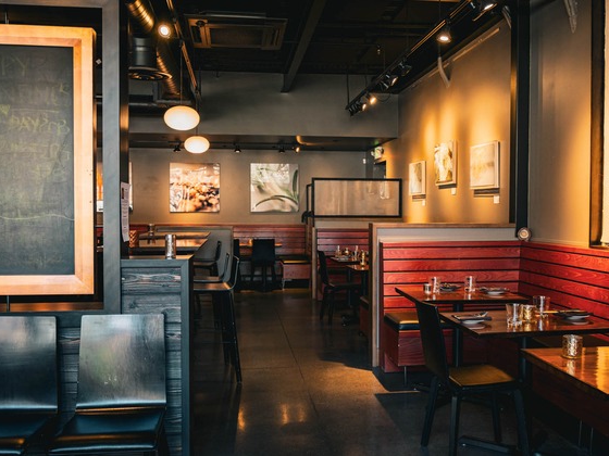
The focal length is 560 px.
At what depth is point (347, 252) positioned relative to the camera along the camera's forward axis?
8139 millimetres

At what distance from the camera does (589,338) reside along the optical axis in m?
4.06

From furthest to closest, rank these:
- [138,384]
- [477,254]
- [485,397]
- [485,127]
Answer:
[485,127], [477,254], [485,397], [138,384]

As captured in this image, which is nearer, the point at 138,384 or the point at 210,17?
the point at 138,384

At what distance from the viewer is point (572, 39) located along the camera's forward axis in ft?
15.3

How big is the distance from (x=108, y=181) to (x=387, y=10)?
180 inches

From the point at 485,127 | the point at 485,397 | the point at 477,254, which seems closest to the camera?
the point at 485,397

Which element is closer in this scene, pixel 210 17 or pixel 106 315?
pixel 106 315

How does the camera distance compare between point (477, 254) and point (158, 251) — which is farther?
point (158, 251)

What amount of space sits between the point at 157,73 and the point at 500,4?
3.42 meters

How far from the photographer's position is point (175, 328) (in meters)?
2.89

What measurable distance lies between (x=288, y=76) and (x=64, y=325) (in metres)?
6.46

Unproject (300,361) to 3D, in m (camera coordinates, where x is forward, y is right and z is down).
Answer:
(5.32, -0.03, 1.27)

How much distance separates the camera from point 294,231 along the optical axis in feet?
38.2

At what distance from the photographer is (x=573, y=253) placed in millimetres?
4472

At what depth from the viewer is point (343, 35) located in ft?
23.7

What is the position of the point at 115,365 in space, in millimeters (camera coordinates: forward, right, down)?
(2654, -885, 646)

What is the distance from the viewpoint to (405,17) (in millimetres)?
6513

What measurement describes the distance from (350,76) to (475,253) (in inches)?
212

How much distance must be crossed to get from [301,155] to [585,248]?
27.8ft

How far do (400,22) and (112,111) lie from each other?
4.80 meters

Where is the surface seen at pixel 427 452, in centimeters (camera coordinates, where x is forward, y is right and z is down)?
(327, 73, 133)

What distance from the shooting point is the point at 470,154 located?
664 cm
